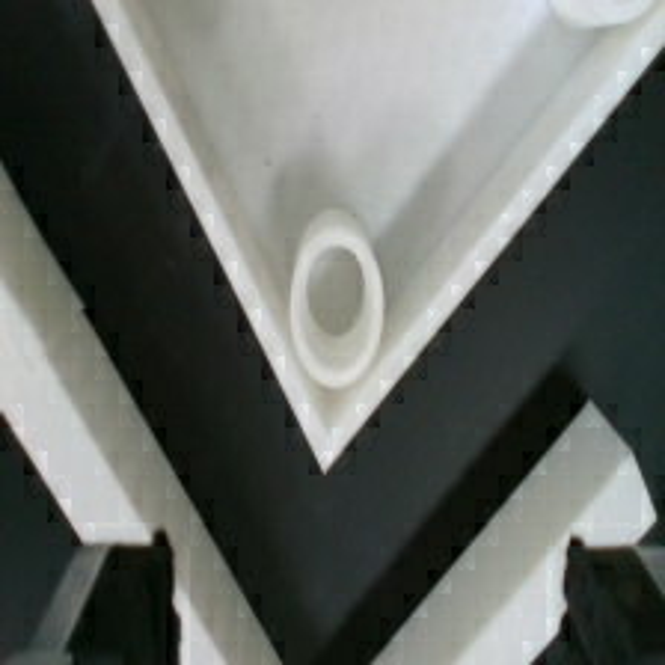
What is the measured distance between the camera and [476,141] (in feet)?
0.563

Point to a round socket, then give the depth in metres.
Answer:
(336, 301), 0.174 metres

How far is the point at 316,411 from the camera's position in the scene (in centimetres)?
15.0

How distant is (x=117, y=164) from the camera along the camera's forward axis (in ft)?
0.553

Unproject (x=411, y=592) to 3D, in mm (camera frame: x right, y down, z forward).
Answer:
(32, 66, 207)

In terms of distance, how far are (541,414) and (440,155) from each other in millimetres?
76

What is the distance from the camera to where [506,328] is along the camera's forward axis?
187 mm

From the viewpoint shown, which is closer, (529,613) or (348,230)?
(348,230)

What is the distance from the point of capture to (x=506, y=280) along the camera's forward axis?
183 millimetres

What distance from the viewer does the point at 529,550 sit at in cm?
18.3

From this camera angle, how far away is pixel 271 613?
0.674 feet

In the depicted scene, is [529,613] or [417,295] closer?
[417,295]

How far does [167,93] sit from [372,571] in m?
0.135

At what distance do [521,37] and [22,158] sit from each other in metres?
0.179

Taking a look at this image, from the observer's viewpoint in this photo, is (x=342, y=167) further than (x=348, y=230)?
Yes

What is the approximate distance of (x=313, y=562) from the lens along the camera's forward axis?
0.662 ft

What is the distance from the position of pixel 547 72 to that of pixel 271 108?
0.098 metres

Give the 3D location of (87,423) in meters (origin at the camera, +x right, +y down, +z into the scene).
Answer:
(-0.086, 0.019, 0.163)
